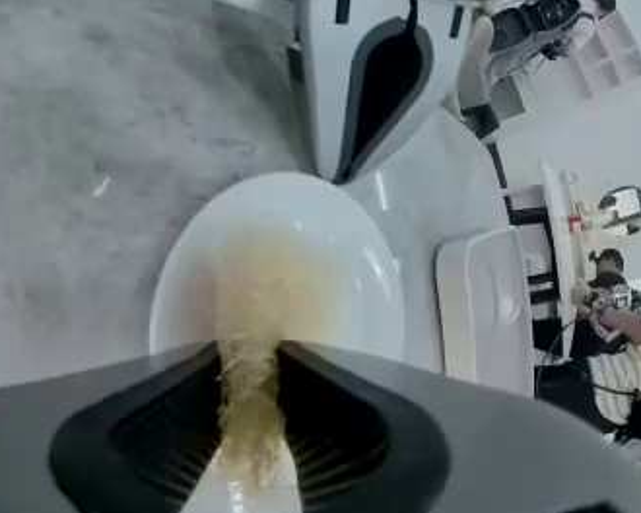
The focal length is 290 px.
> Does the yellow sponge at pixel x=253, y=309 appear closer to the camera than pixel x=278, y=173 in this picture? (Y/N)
Y
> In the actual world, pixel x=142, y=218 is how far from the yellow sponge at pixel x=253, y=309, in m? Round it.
0.06m
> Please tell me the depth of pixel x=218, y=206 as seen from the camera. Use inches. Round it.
5in
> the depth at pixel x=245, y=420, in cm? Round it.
9cm
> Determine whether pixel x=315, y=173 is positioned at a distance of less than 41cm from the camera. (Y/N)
Y
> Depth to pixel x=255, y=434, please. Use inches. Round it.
4in
